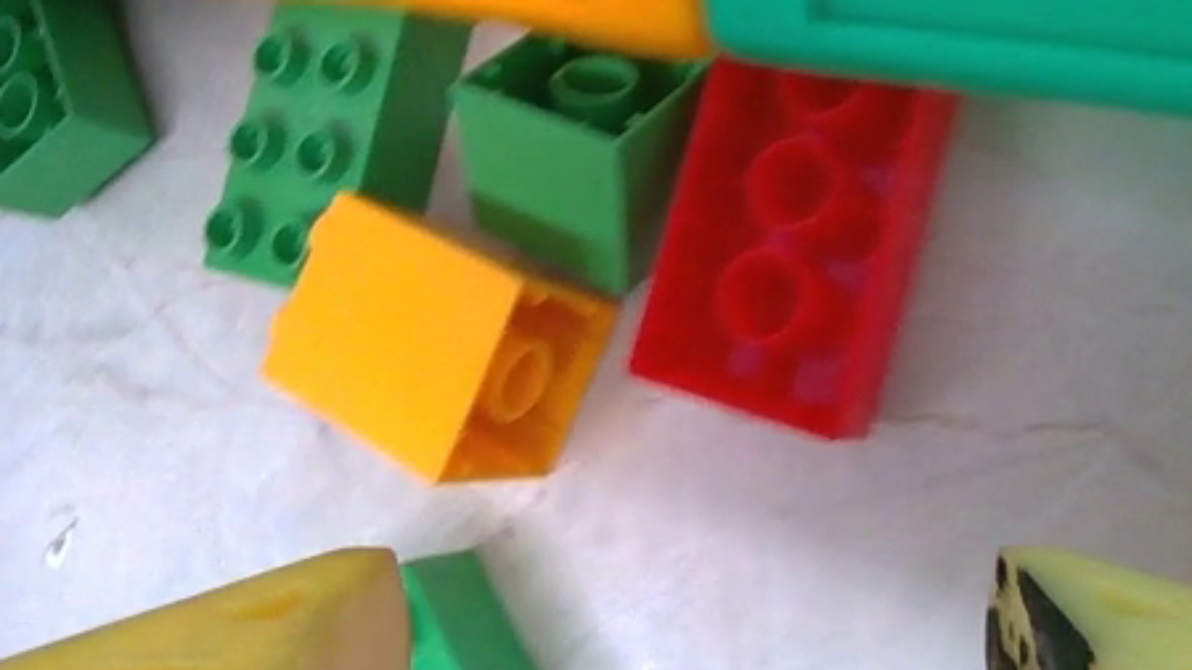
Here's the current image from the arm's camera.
the orange lego at [454, 358] grip opening	3.1 cm.
nearer the camera, the orange lego at [454, 358] or the green lego at [35, 62]	The orange lego.
depth to the red lego at [811, 173]	14.4 cm.
the orange lego at [454, 358] measured length	4.9 cm.
